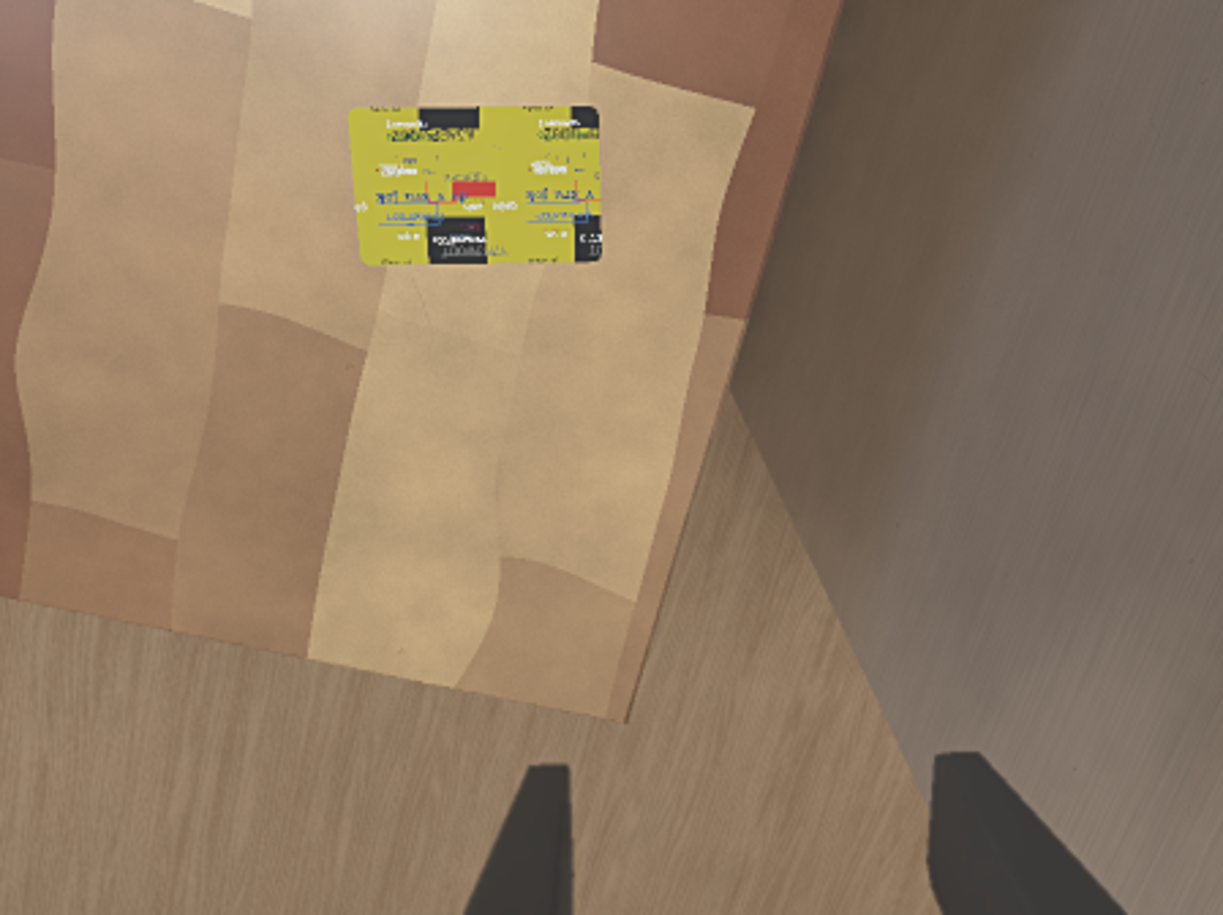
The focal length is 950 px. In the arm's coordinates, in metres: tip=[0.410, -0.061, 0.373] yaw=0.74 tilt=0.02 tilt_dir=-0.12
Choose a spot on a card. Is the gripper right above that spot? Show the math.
Card: at (478, 183)
Where the gripper would land: (636, 278)
Error right in the picture ≈ -0.055 m
Error up in the picture ≈ 0.035 m
Picture right, in the arm's axes = (cos(yaw), sin(yaw)) = (cos(0.74), sin(0.74)) = (0.738, 0.674)
Picture up, in the arm's axes = (-sin(yaw), cos(yaw)) = (-0.674, 0.738)
Move = error right × picture right + error up × picture up = -0.055 × (0.738, 0.674) + 0.035 × (-0.674, 0.738) = (-0.064, -0.011) m
Goal = tip + move = (0.410, -0.061) + (-0.064, -0.011) = (0.346, -0.072) m
Distance to move = √((-0.064)² + (-0.011)²) = 0.065 m
Lined up (within 0.02 m)? 0.065 ≥ 0.02, so no
